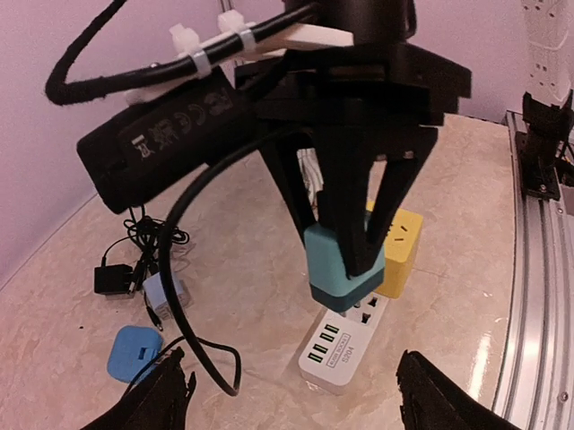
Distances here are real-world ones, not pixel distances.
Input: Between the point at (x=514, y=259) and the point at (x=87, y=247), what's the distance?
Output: 61.8 centimeters
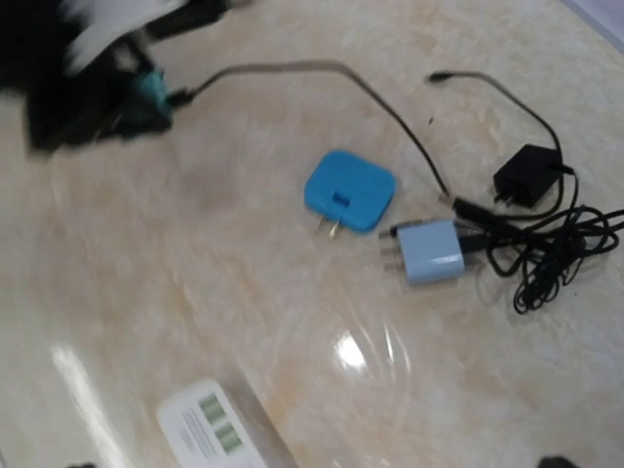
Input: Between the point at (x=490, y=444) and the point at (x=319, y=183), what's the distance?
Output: 23.4 centimeters
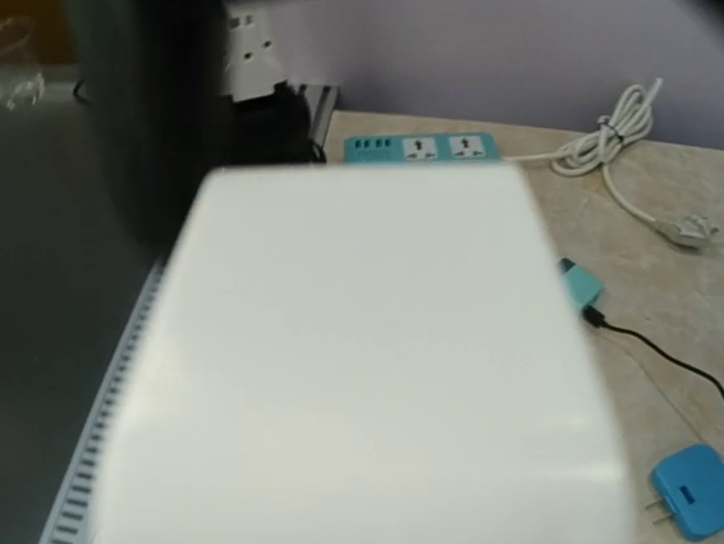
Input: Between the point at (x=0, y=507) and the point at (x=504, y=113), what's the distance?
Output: 67.7 centimeters
